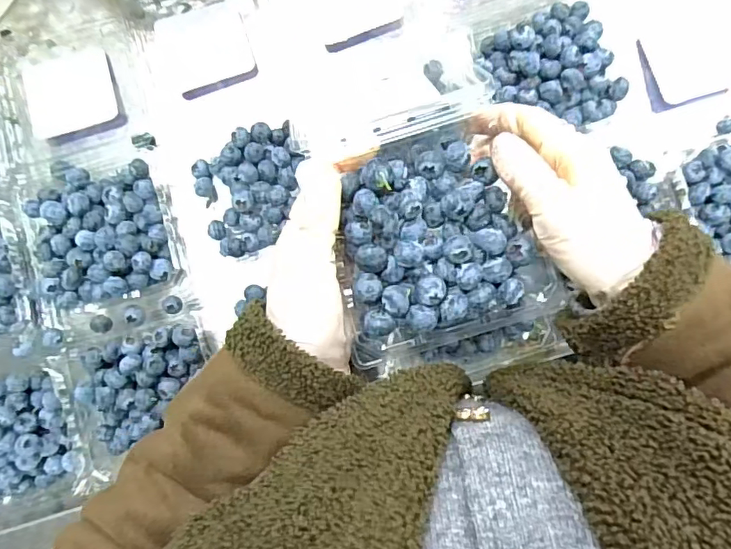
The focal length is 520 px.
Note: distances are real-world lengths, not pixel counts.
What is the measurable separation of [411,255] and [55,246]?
293mm

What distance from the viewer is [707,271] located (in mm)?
246

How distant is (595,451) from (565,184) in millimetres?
130

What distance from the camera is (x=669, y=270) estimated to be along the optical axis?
244 mm

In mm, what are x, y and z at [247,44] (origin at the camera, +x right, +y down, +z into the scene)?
(-100, -195, 444)

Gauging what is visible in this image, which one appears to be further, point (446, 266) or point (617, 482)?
point (446, 266)

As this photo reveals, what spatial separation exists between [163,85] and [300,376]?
0.30 metres

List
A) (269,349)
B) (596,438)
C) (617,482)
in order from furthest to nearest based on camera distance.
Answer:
(269,349)
(596,438)
(617,482)

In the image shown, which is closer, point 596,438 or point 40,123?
point 596,438

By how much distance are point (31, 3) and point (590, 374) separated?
52.0 cm

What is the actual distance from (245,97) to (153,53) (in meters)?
0.09

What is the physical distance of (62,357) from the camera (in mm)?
412

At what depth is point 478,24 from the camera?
424mm

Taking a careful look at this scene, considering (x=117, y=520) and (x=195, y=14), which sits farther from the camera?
(x=195, y=14)

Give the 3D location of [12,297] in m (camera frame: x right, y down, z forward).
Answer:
(-0.272, 0.018, 0.403)

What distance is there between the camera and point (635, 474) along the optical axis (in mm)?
191

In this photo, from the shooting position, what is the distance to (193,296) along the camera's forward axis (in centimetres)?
43.3

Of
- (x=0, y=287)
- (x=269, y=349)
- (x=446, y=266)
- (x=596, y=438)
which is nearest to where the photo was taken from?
(x=596, y=438)

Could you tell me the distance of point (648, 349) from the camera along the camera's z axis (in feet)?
0.84

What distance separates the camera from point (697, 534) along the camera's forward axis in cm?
16.8

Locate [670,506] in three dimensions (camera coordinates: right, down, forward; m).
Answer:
(0.103, 0.079, 0.178)

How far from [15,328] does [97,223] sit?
10.6 centimetres

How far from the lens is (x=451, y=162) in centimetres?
29.4
